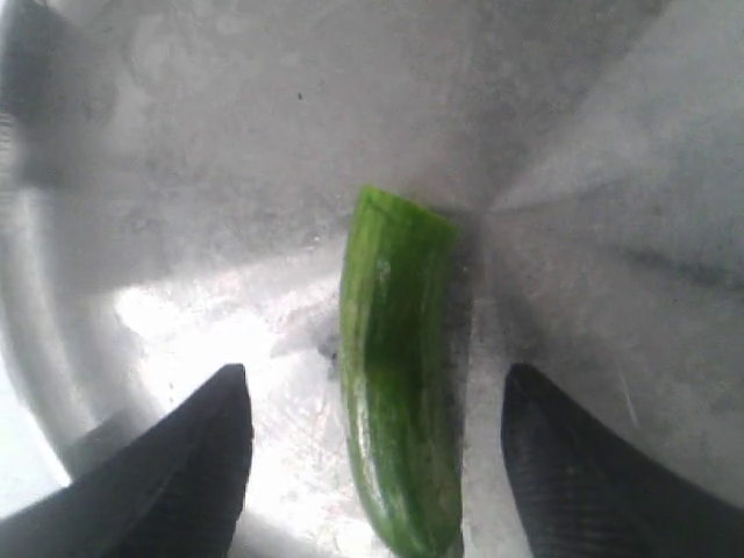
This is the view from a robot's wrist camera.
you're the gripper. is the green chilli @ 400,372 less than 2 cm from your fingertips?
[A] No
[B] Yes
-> B
